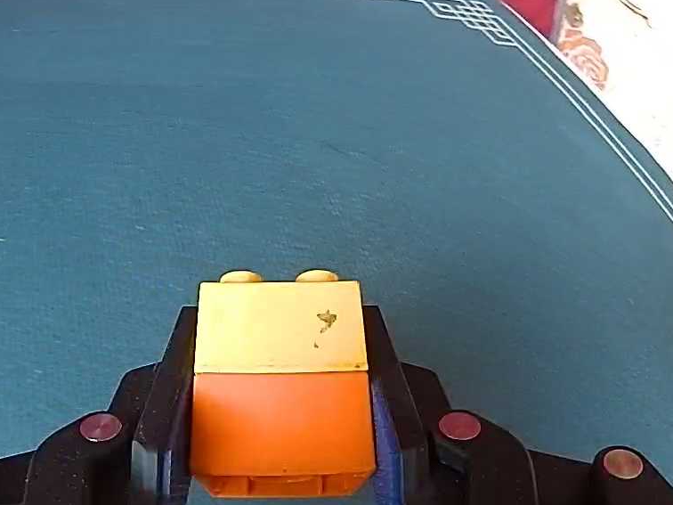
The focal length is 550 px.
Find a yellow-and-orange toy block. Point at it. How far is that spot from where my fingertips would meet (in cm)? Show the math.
Where the fingertips would meet: pixel (283, 327), depth ≈ 13.1 cm
Yellow-and-orange toy block: pixel (279, 363), depth ≈ 9.6 cm
Forward = object depth - fingertip depth = 9.6 - 13.1 = -3.5 cm
Right of the fingertips ≈ -0.1 cm
Down from the fingertips ≈ -0.2 cm
Straight-line distance = √(forward² + right² + down²) = √((-3.5)² + (-0.1)² + (-0.2)²) = 3.5 cm
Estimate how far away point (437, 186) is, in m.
0.271
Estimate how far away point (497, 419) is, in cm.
18.5
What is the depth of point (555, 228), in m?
0.273
